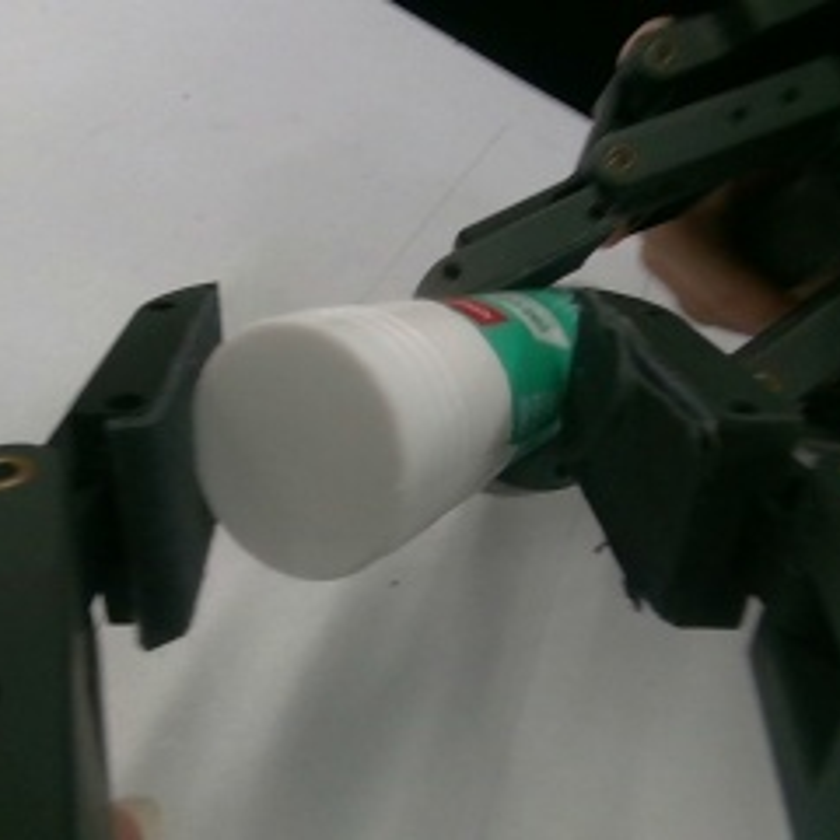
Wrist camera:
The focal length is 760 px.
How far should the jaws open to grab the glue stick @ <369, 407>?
~3 centimeters
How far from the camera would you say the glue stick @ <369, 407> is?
~8 centimeters
